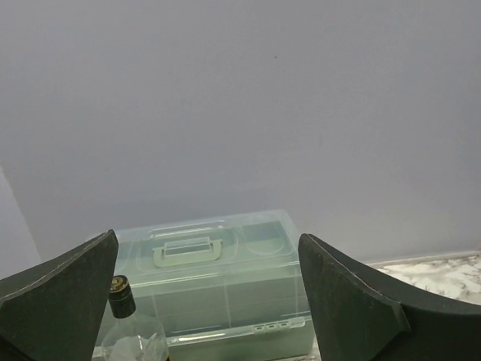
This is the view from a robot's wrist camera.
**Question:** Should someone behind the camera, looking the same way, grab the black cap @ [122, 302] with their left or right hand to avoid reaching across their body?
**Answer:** left

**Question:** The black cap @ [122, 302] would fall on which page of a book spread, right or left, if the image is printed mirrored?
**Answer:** right

